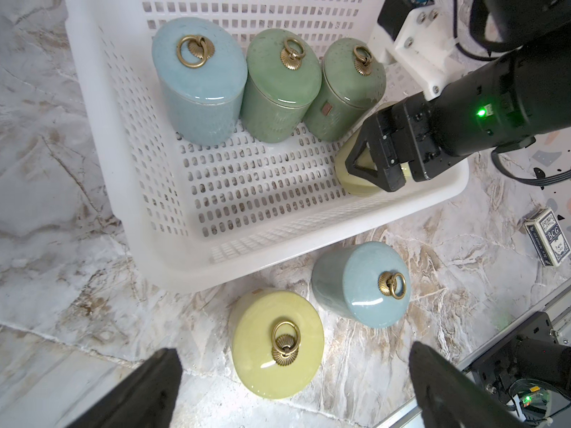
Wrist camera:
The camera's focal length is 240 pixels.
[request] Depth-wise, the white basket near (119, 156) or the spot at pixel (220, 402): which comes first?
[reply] The white basket near (119, 156).
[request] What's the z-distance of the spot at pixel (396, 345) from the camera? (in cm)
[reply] Approx. 31.5 cm.
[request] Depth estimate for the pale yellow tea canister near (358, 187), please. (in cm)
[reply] Approx. 30.3 cm.
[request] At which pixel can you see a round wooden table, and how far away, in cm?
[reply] I don't see a round wooden table.
